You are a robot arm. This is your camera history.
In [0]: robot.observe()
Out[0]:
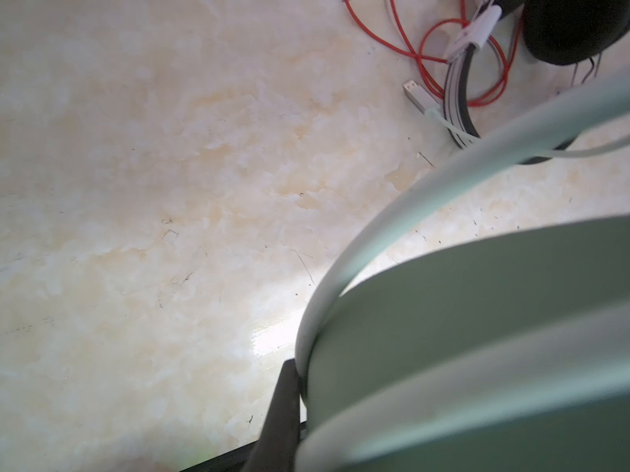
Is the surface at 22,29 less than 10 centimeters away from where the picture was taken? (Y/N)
N.

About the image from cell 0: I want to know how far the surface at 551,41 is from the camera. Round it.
Approximately 30 centimeters.

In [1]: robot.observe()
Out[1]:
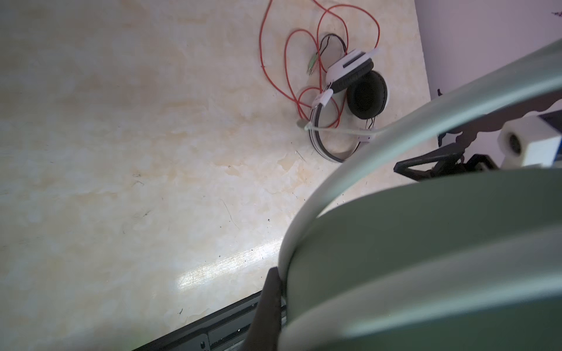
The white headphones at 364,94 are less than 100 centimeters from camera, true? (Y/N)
Y.

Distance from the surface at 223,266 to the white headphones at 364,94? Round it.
Approximately 44 centimeters.

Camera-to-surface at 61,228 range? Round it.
Approximately 27 centimeters.

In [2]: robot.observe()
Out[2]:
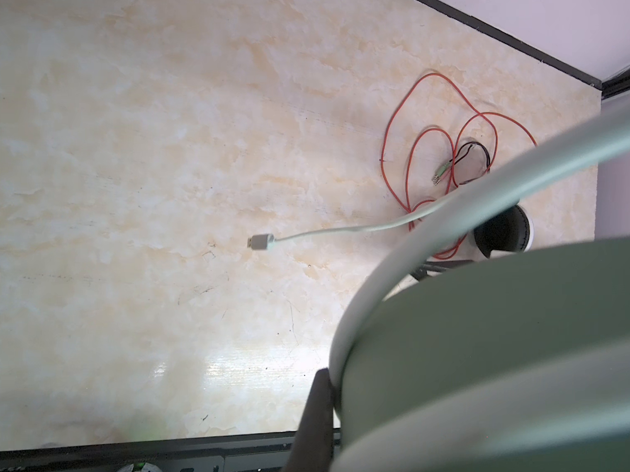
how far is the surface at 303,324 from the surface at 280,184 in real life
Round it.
Approximately 20 centimeters.

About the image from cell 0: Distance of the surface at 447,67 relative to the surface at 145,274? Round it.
Approximately 40 centimeters.

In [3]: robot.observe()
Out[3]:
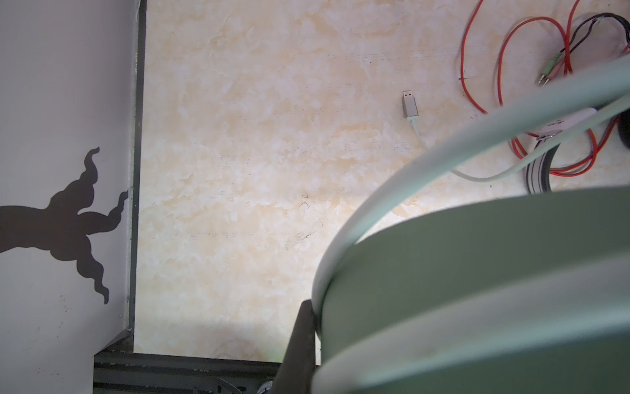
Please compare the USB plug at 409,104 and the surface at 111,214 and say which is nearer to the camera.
The USB plug at 409,104.

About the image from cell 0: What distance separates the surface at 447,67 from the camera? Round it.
Approximately 31 centimeters.

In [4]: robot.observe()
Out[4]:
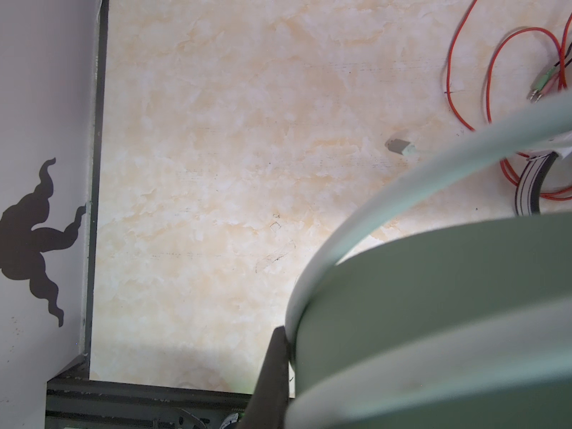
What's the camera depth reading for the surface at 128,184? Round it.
Approximately 39 centimeters.

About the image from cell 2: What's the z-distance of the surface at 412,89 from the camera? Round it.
Approximately 48 centimeters.

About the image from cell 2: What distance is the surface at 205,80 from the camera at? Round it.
Approximately 40 centimeters.

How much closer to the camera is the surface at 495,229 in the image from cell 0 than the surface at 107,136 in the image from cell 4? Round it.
5 centimeters.

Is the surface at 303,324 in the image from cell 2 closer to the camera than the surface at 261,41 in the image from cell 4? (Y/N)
N.

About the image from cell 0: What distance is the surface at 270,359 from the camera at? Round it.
Approximately 29 centimeters.

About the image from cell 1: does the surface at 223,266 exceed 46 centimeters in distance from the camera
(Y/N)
N.

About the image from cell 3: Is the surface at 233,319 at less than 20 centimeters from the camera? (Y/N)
N.

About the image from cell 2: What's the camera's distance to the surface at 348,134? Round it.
Approximately 45 centimeters.

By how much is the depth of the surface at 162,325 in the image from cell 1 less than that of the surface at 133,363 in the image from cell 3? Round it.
5 centimeters.

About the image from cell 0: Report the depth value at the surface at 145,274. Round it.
Approximately 27 centimeters.

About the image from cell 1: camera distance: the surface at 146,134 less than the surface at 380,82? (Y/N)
Y.

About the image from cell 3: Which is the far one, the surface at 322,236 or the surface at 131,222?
The surface at 131,222.

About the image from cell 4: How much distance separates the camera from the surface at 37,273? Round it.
Approximately 38 centimeters.

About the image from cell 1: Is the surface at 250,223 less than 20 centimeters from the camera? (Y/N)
N.

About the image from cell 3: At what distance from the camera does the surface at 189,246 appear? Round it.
Approximately 37 centimeters.

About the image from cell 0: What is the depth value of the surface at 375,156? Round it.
Approximately 30 centimeters.

